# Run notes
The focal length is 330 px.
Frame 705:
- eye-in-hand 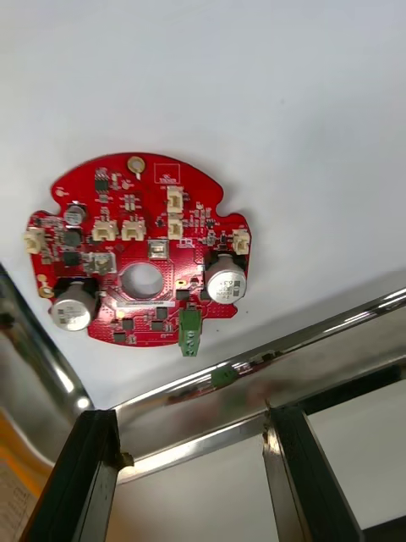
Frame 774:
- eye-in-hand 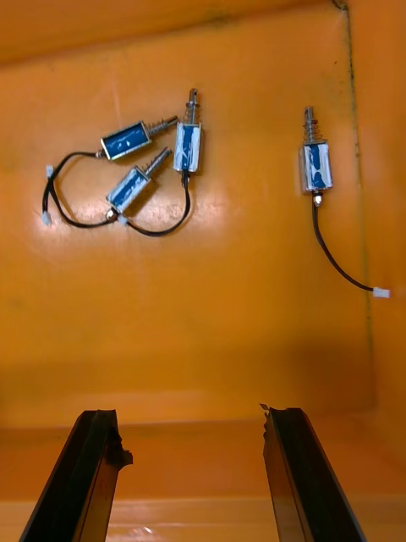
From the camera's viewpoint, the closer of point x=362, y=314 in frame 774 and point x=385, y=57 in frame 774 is point x=385, y=57 in frame 774.
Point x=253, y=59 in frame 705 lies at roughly 5.0 inches from the camera.
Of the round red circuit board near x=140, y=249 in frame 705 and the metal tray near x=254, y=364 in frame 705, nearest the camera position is the round red circuit board.
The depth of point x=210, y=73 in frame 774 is 8.4 inches.
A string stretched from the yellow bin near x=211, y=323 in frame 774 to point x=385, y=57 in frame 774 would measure 7.2 inches.
